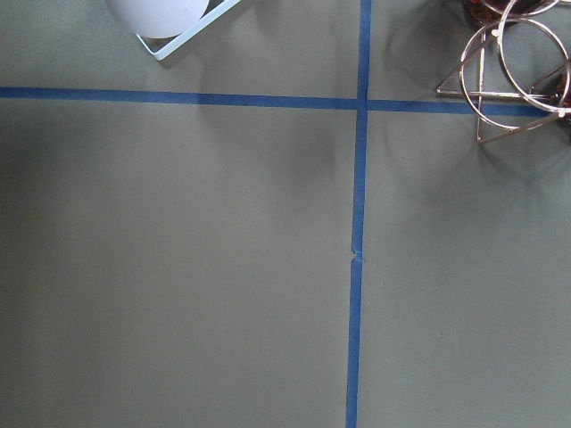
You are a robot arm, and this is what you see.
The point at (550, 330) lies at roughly 14.6 inches from the camera.
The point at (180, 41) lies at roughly 14.4 inches from the camera.
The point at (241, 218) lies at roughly 14.6 inches from the camera.
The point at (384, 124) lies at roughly 14.6 inches from the camera.
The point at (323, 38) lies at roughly 14.6 inches from the camera.
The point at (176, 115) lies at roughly 14.6 inches from the camera.
